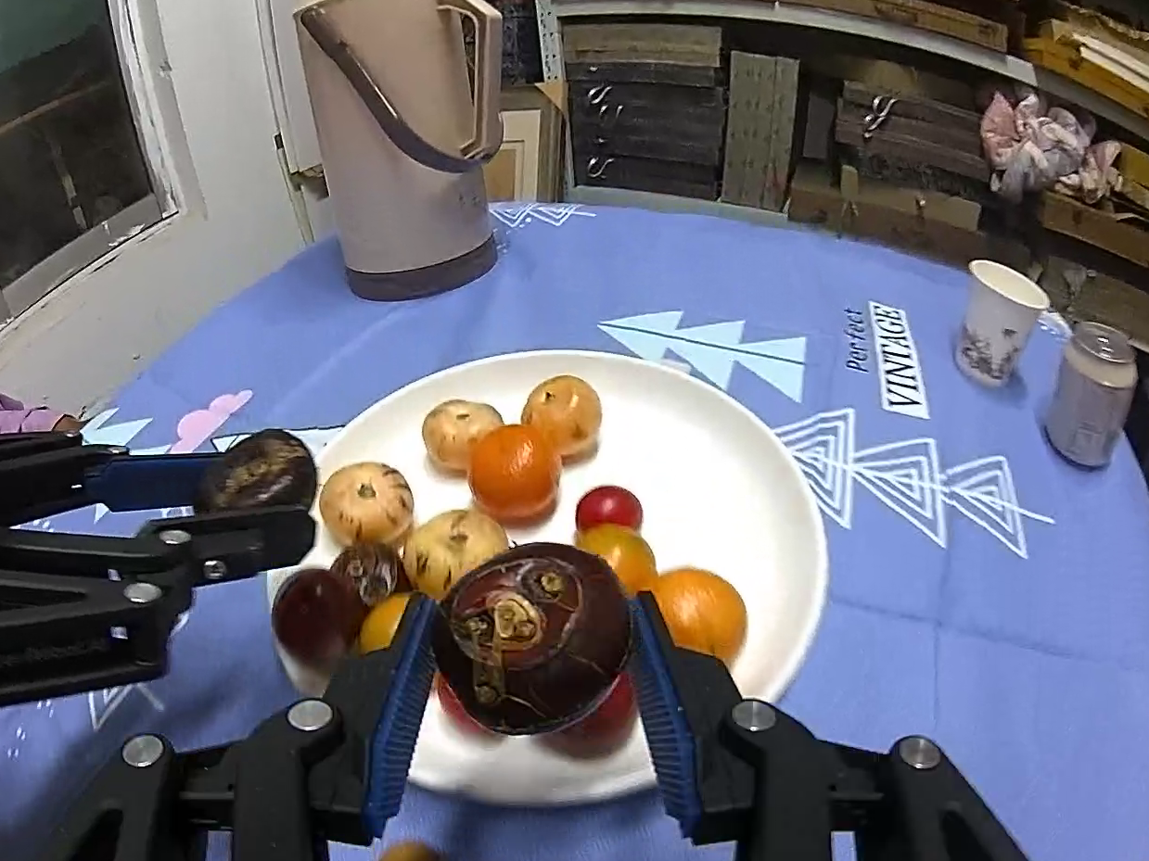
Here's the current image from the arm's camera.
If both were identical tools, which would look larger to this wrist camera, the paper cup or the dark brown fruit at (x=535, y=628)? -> the dark brown fruit
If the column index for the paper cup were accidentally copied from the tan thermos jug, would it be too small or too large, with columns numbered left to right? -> too small
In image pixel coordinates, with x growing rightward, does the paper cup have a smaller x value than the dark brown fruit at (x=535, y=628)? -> no
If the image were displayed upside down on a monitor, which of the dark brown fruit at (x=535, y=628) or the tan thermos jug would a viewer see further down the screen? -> the tan thermos jug
